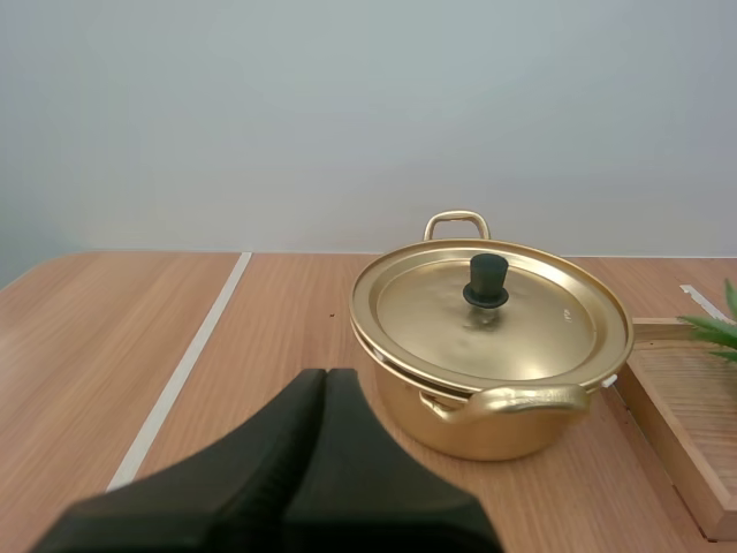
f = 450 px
Prompt: For this image, determine the depth of the spot at pixel (42, 277). Measure in centimetres. Digits only.
Response: 44.7

Prompt: For this image, determine the depth of the spot at pixel (222, 82). Measure in centimetres. Digits only.
Response: 40.4

Prompt: For this image, determine the depth of the spot at pixel (541, 358). Measure in centimetres. Digits only.
Response: 23.5

Prompt: For this image, determine the depth of the spot at pixel (313, 345). Measure in centimetres. Digits only.
Response: 35.8

